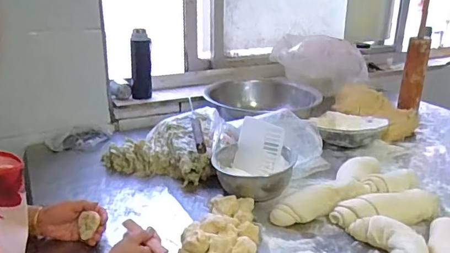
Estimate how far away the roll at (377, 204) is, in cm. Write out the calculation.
Opposite edges: (328, 215), (439, 203)
True size ≈ 22.6 cm
Size in pixels = √((439 - 328)² + (215 - 203)²) = 112 px
Focal length ≈ 410 px
Distance from the camera = focal length × true size / size in pixels = 410 × 22.6 / 112 = 82.7 cm
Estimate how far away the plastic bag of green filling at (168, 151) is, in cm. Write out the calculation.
Opposite edges: (101, 161), (218, 125)
True size ≈ 32.8 cm
Size in pixels = √((218 - 101)² + (161 - 125)²) = 122 px
Distance from the camera = focal length × true size / size in pixels = 410 × 32.8 / 122 = 110.2 cm
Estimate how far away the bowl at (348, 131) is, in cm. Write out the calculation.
Opposite edges: (309, 118), (385, 129)
True size ≈ 22.4 cm
Size in pixels = √((385 - 309)² + (129 - 118)²) = 77 px
Distance from the camera = focal length × true size / size in pixels = 410 × 22.4 / 77 = 119.3 cm
